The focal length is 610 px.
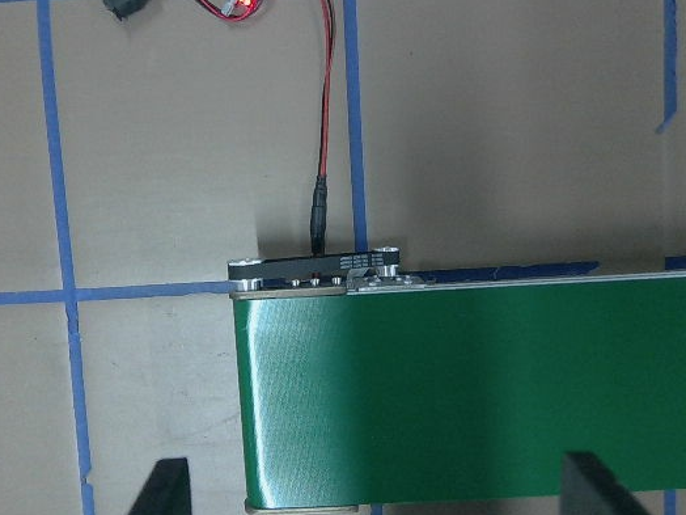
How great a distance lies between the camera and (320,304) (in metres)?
0.417

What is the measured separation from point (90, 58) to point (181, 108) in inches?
3.19

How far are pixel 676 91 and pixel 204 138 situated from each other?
1.210 ft

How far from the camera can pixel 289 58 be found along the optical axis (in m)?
0.472

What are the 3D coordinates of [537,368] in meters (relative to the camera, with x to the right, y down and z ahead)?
(0.133, 0.076, 0.421)

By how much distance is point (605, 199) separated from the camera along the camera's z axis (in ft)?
1.585

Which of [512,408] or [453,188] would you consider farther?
[453,188]

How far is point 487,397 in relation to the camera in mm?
423

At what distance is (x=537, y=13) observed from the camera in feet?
1.540

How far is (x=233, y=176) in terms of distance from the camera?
0.480 m

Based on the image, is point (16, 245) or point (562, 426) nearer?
point (562, 426)

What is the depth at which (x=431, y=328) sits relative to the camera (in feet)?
1.374

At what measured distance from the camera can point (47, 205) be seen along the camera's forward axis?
0.481 metres

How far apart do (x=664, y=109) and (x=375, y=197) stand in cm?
23.3

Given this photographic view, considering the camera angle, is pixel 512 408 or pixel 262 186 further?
pixel 262 186

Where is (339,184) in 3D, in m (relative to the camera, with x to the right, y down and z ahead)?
(-0.003, -0.058, 0.481)

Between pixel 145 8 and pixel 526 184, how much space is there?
12.93 inches

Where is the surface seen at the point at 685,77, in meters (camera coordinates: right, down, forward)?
(0.264, -0.139, 0.475)

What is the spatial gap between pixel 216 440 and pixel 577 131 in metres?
0.381

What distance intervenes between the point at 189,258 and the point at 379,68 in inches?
8.37

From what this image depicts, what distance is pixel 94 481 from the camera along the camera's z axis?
503mm
